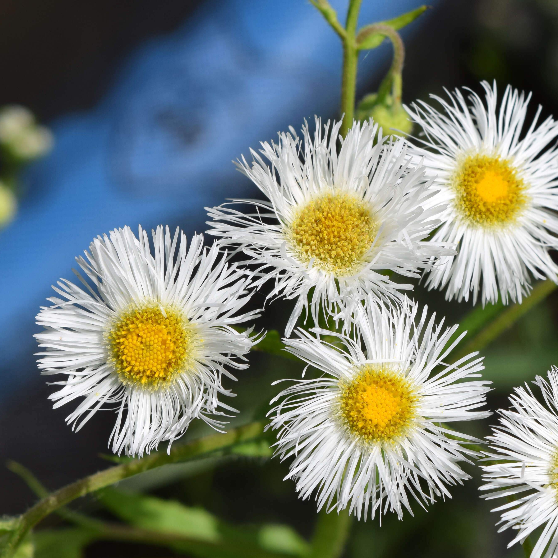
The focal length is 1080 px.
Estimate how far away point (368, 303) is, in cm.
8.9
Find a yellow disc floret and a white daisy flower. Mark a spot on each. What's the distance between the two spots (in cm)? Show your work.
Yellow disc floret: at (333, 232), depth ≈ 9.4 cm
White daisy flower: at (333, 218), depth ≈ 9.5 cm
Difference in the image plane ≈ 0.1 cm
Depth difference = 9.5 − 9.4 = 0.1 cm
Distance = √(difference in the image plane² + depth difference²) = √(0.1² + 0.1²) = 0.1 cm
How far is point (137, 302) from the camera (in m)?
0.095
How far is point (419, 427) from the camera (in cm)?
9.5
